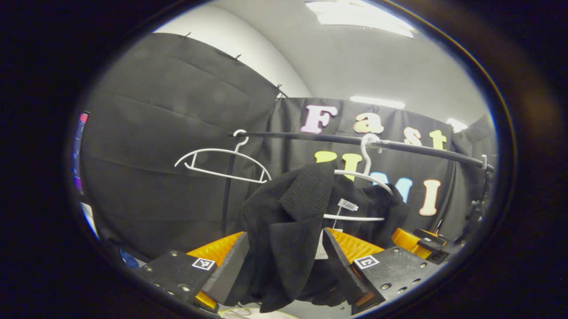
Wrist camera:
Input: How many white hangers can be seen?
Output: There are two white hangers.
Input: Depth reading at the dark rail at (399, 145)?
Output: 20.5 cm
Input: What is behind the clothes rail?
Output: Black curtains with colorful letters
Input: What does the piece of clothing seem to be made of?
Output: Ribbed knit fabric
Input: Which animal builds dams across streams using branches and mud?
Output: A beaver
